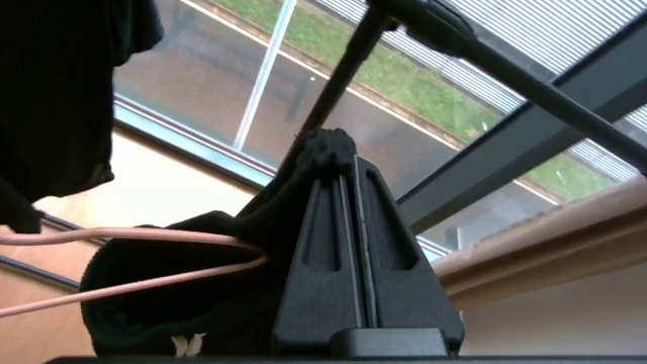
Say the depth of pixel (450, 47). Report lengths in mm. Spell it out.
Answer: one hundred eighty-nine millimetres
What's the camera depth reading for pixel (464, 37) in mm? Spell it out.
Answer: one hundred eighty-seven millimetres
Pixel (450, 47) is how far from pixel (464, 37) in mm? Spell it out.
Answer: nine millimetres
